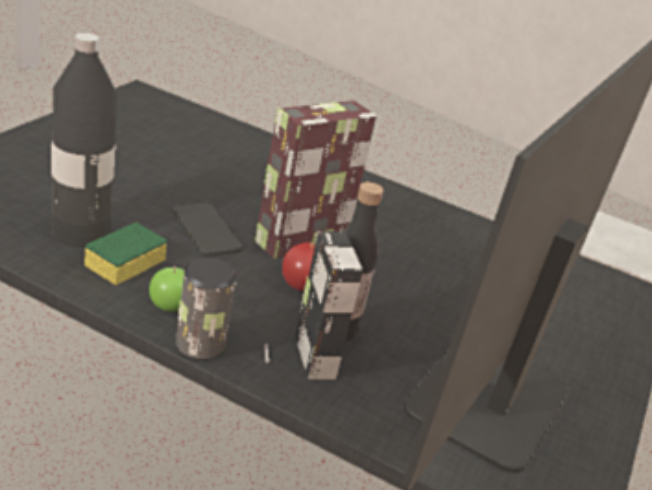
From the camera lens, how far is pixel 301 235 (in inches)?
51.61

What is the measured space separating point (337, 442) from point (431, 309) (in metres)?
0.336

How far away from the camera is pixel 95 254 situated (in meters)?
1.169

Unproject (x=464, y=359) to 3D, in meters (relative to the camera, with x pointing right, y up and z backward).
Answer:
(0.131, -0.108, -0.780)

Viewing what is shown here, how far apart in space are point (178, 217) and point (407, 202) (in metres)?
0.447

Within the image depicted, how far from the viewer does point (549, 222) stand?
875 millimetres

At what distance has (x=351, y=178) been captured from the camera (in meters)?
1.307

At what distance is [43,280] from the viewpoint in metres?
1.149

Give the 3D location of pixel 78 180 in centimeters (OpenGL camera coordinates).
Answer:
(-35.3, 9.2, -116.9)

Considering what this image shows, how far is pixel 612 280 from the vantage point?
1.449m

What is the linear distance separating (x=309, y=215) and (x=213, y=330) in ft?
1.044

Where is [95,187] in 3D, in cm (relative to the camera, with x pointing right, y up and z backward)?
(-33.4, 8.3, -118.5)

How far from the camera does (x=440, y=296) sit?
130.2 cm

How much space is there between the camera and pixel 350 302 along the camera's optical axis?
102.1 cm

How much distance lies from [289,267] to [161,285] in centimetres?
19.7

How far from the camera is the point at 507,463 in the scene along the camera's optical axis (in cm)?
100.4
